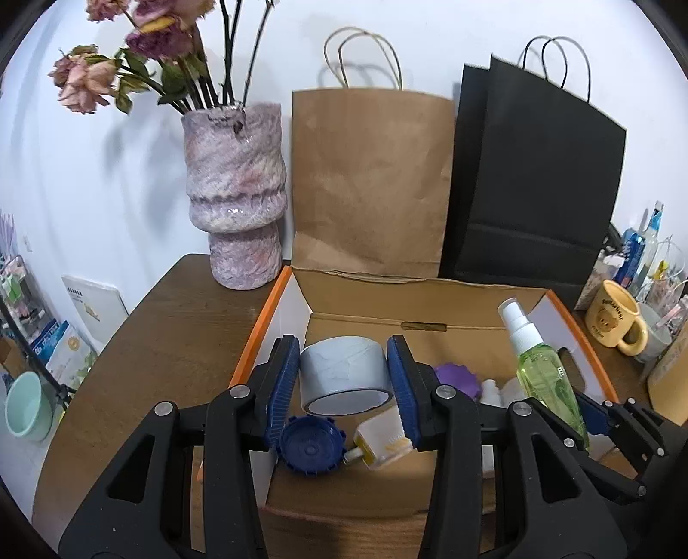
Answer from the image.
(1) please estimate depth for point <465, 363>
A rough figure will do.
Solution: It's about 26 cm away.
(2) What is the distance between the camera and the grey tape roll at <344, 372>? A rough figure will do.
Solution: Close to 10 cm.
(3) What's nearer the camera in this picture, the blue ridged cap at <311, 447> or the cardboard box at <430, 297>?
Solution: I'd say the blue ridged cap.
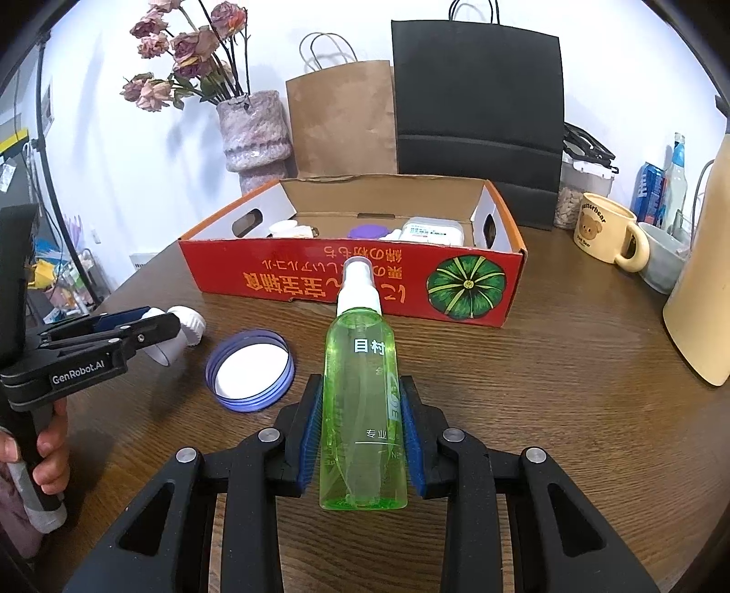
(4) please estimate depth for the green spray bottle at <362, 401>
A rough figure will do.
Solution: It's about 10 cm away.
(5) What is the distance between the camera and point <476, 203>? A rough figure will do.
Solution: Close to 35 cm.
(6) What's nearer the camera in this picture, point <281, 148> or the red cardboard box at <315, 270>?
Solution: I'd say the red cardboard box at <315, 270>.
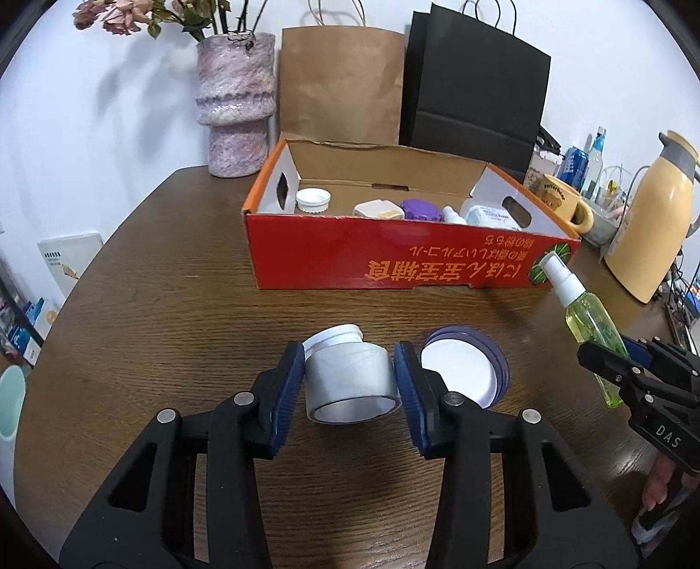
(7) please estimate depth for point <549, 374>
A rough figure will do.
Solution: It's about 17 cm away.
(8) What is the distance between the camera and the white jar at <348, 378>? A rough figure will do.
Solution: Close to 10 cm.
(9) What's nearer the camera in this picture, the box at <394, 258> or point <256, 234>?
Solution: I'd say point <256, 234>.
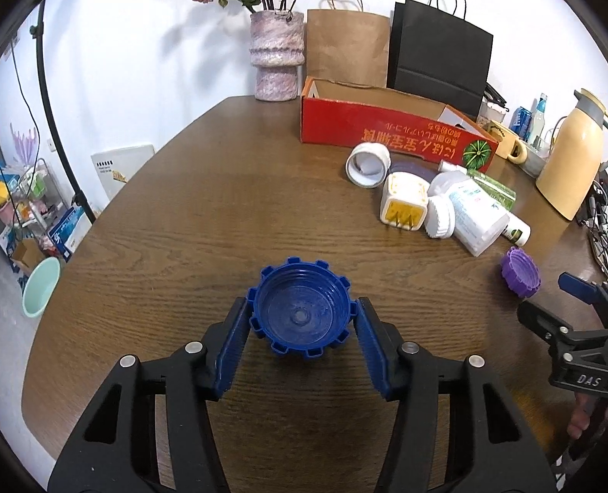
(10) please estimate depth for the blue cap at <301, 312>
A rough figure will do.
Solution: It's about 12 cm away.
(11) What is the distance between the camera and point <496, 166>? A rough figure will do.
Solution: Close to 36 cm.
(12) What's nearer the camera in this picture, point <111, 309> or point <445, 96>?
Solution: I'd say point <111, 309>.
